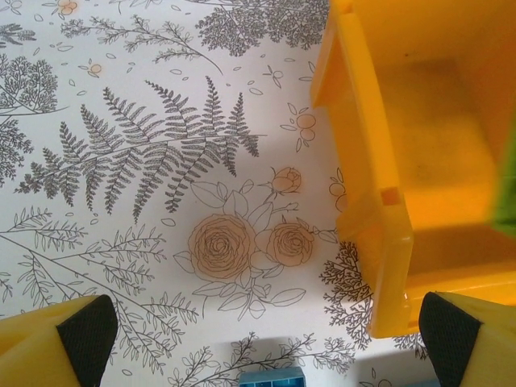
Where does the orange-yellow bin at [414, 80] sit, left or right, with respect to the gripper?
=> Right.
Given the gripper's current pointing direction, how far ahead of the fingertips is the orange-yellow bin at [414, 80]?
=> 161 mm.
